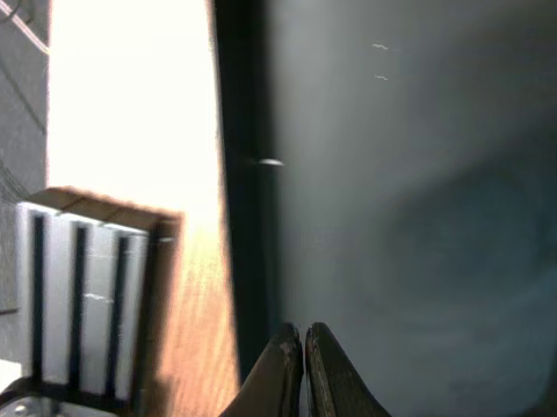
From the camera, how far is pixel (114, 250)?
roughly 17.8 centimetres

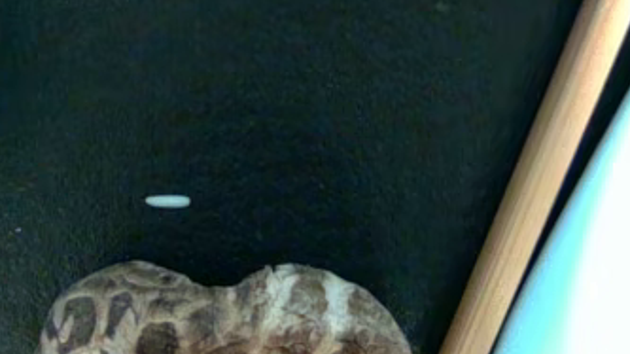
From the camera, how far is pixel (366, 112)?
roughly 10.0 centimetres

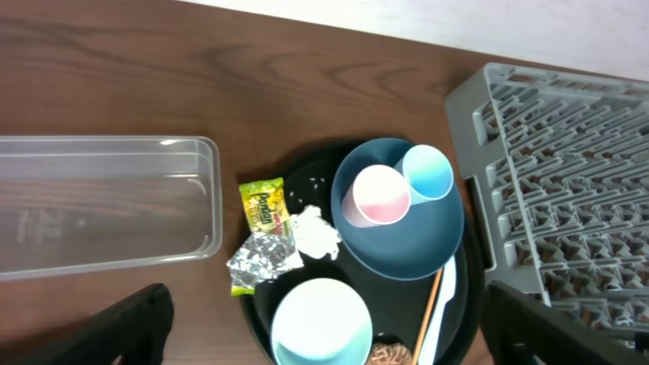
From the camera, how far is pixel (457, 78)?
roughly 63.0 centimetres

